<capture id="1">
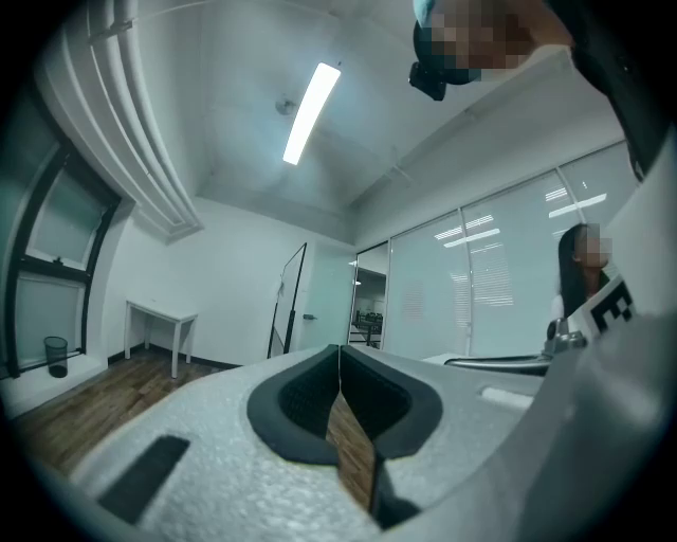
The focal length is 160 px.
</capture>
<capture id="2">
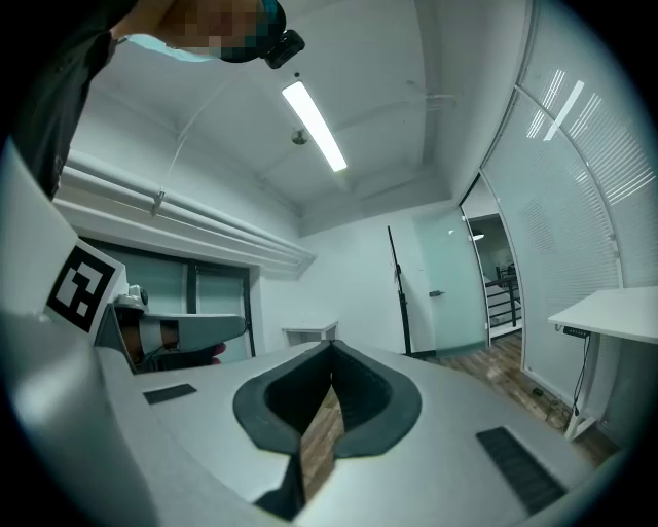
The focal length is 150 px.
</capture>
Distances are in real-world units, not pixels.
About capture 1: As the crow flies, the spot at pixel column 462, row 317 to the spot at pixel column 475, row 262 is 55 centimetres.
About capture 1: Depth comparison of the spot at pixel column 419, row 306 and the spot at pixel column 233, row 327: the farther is the spot at pixel column 233, row 327.
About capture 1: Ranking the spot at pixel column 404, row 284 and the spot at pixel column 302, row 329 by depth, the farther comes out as the spot at pixel column 302, row 329.
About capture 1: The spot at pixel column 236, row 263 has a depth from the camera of 224 centimetres.
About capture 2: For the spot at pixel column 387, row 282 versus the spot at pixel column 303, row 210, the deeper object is the spot at pixel column 303, row 210.
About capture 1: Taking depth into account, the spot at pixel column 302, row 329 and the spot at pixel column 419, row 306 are 185 centimetres apart.
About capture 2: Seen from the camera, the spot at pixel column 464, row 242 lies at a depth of 205 centimetres.
